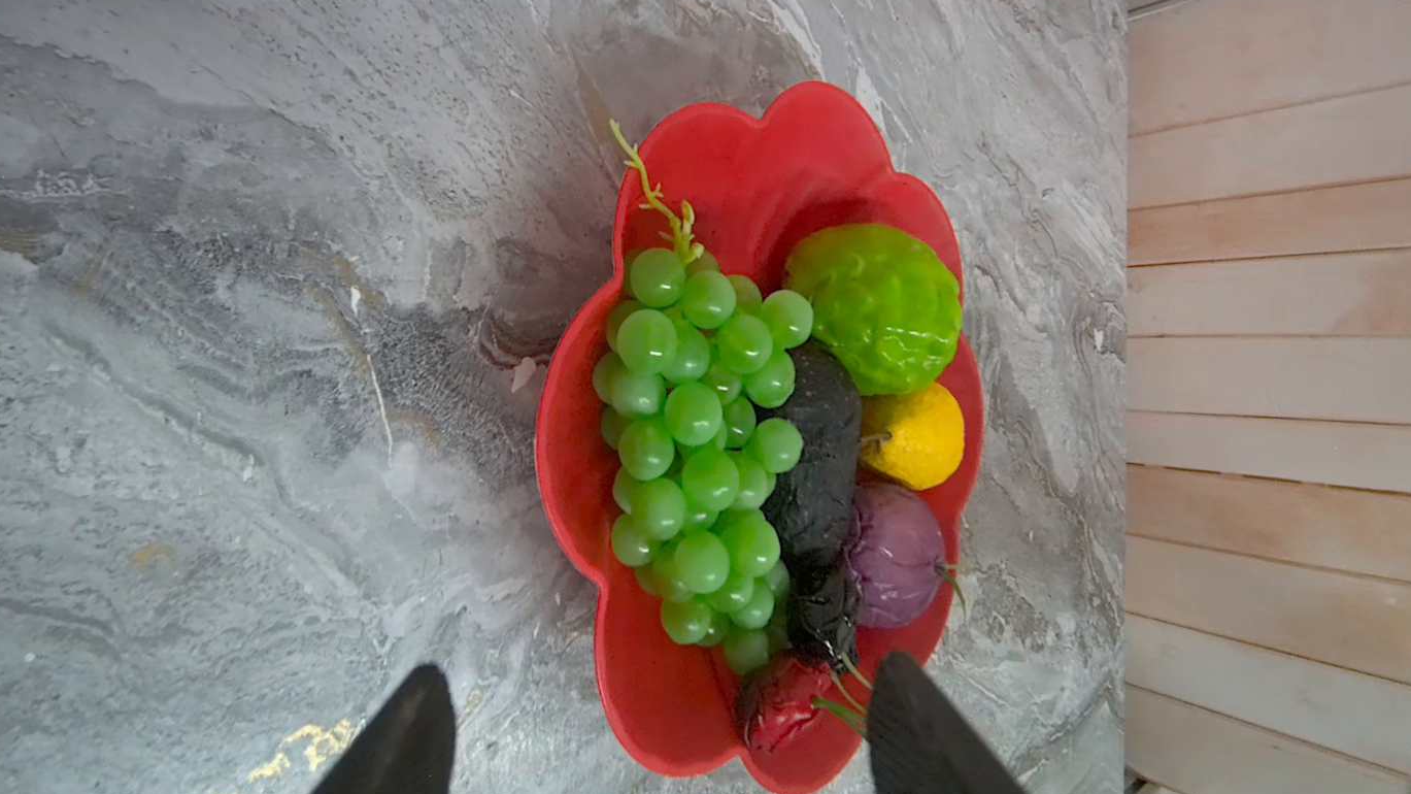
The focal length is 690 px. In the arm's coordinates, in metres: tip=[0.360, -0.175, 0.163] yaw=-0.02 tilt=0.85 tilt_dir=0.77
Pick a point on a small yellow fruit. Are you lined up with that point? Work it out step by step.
Small yellow fruit: at (910, 432)
Where the gripper would land if it went straight down: (341, 521)
Offset right in the image ≈ 0.219 m
Offset up in the image ≈ 0.016 m
Image right, in the arm's axes = (cos(yaw), sin(yaw)) = (cos(-0.02), sin(-0.02)) = (1.000, -0.020)
Image up, in the arm's axes = (-sin(yaw), cos(yaw)) = (0.020, 1.000)
Move = offset right · image right + offset up · image up = 0.219 · (1.000, -0.020) + 0.016 · (0.020, 1.000) = (0.219, 0.012) m
Target = tip + move = (0.360, -0.175) + (0.219, 0.012) = (0.579, -0.163) m
Distance to move = √(0.219² + 0.012²) = 0.219 m
Lined up (within 0.02 m)? 0.219 ≥ 0.02, so no
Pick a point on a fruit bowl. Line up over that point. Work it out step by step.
Fruit bowl: at (786, 174)
Where the gripper would land if it went straight down: (341, 521)
Offset right in the image ≈ 0.166 m
Offset up in the image ≈ 0.120 m
Image right, in the arm's axes = (cos(yaw), sin(yaw)) = (cos(-0.02), sin(-0.02)) = (1.000, -0.020)
Image up, in the arm's axes = (-sin(yaw), cos(yaw)) = (0.020, 1.000)
Move = offset right · image right + offset up · image up = 0.166 · (1.000, -0.020) + 0.120 · (0.020, 1.000) = (0.168, 0.117) m
Target = tip + move = (0.360, -0.175) + (0.168, 0.117) = (0.528, -0.058) m
Distance to move = √(0.168² + 0.117²) = 0.205 m
Lined up before moving (within 0.02 m)? 0.205 ≥ 0.02, so no
